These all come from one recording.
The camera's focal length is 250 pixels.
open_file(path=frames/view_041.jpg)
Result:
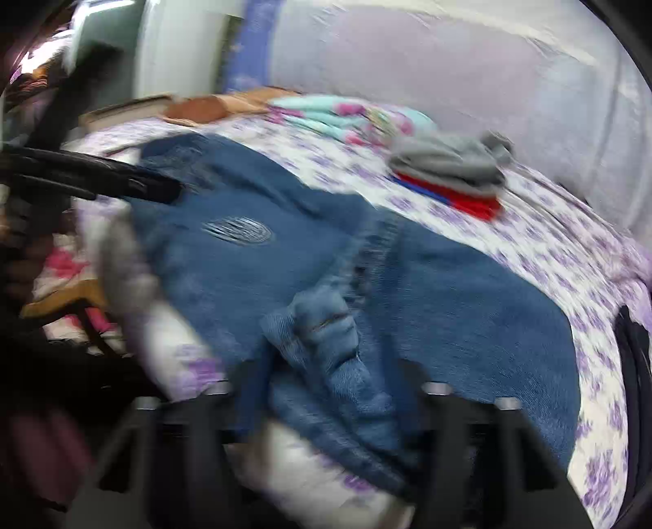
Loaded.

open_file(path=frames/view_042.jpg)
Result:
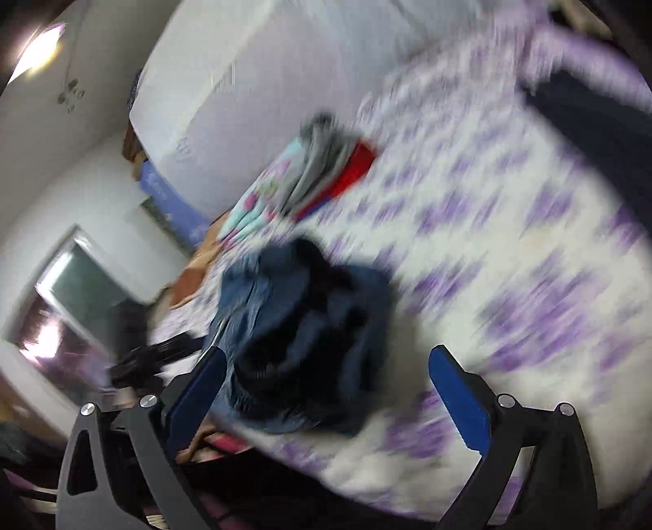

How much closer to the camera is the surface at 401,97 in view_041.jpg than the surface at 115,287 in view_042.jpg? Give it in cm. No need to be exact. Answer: 69
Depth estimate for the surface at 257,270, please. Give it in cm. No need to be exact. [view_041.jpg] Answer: 14
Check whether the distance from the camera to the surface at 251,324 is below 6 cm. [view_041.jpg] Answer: No.
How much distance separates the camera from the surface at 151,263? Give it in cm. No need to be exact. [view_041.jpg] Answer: 15
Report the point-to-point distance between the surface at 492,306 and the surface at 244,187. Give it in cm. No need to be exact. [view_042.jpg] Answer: 128
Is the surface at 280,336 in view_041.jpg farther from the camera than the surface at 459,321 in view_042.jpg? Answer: No.
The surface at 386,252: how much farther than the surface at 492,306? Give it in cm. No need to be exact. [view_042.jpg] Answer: 11
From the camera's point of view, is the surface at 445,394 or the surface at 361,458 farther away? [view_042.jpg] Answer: surface at 361,458
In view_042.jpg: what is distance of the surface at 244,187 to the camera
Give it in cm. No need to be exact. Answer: 119
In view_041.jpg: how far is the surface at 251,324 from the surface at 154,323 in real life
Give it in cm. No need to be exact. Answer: 7
